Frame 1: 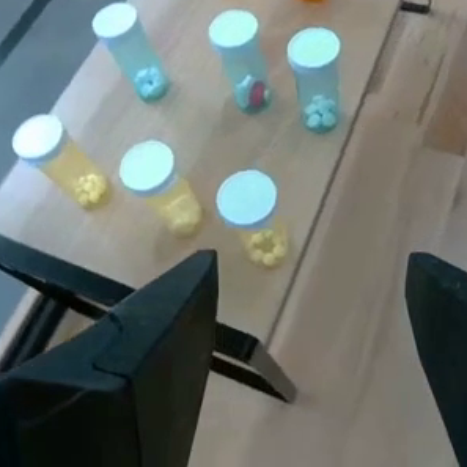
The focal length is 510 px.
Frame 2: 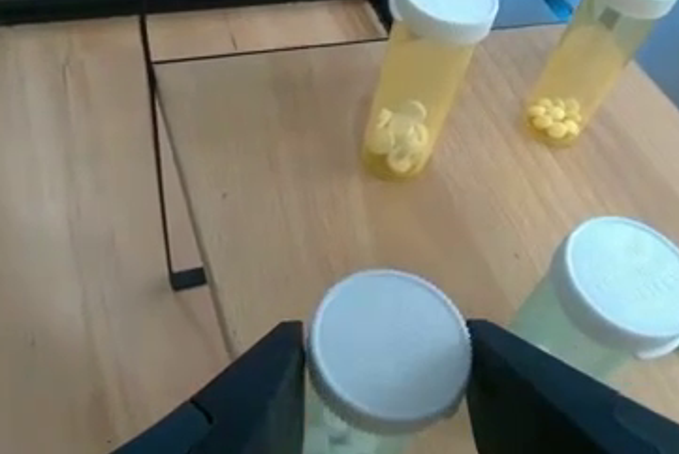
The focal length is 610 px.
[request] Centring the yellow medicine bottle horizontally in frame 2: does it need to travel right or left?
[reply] left
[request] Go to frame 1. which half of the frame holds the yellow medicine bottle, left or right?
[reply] left
